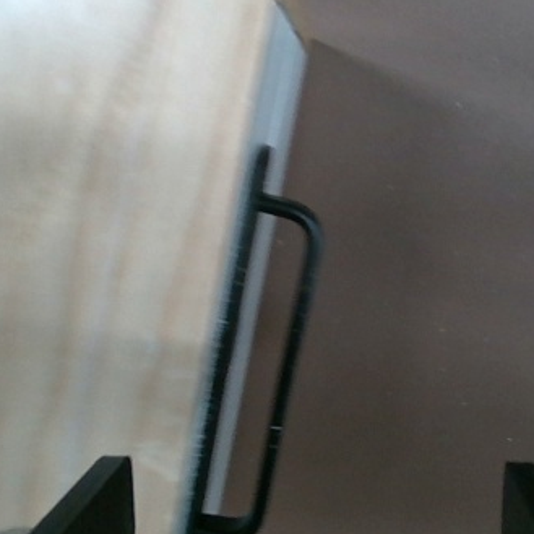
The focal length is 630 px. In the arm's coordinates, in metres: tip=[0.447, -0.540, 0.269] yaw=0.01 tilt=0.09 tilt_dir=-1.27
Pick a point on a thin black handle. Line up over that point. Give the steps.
Thin black handle: pixel (229, 529)
Where the gripper would land: (333, 278)
Error right in the picture ≈ -0.048 m
Error up in the picture ≈ -0.083 m
Picture right, in the arm's axes = (cos(yaw), sin(yaw)) = (cos(0.01), sin(0.01)) = (1.000, 0.010)
Picture up, in the arm's axes = (-sin(yaw), cos(yaw)) = (-0.010, 1.000)
Move = error right × picture right + error up × picture up = -0.048 × (1.000, 0.010) + (-0.083) × (-0.010, 1.000) = (-0.047, -0.083) m
New position = tip + move = (0.447, -0.540) + (-0.047, -0.083) = (0.400, -0.623) m
Distance to move = √((-0.047)² + (-0.083)²) = 0.095 m
Lined up already (within 0.02 m)? 0.095 ≥ 0.02, so no
